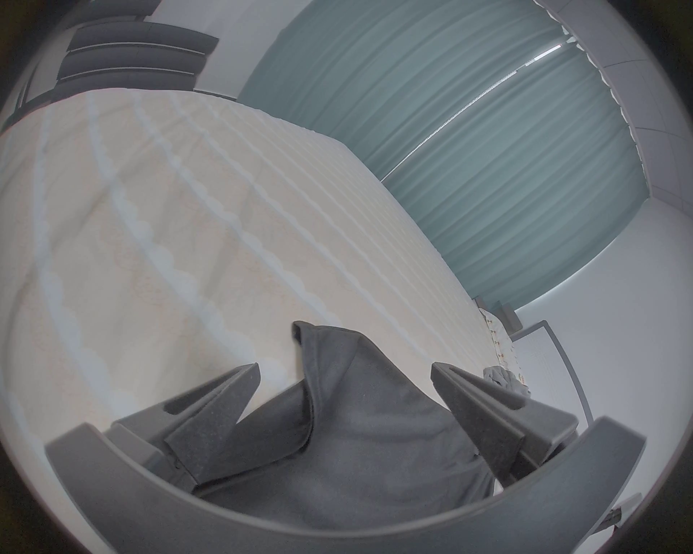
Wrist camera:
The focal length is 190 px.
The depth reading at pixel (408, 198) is 1296 mm.
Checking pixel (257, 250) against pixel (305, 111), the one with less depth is pixel (257, 250).
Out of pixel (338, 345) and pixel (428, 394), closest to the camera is pixel (338, 345).
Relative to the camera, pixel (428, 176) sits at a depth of 1173 mm.
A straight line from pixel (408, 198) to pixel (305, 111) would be 1082 mm long.
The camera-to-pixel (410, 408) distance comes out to 177 mm.
